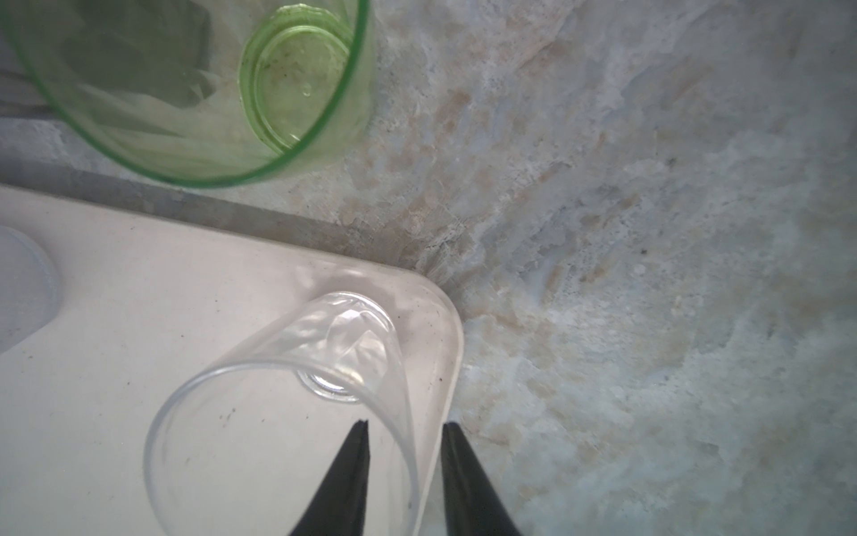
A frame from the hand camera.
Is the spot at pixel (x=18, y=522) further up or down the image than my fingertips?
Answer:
down
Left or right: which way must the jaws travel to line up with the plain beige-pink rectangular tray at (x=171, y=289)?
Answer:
left
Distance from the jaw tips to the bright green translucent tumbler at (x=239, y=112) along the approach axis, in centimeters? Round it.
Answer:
9
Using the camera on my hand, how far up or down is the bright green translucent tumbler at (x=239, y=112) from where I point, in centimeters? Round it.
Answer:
up 8
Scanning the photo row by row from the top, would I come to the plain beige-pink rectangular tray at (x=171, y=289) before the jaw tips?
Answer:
yes
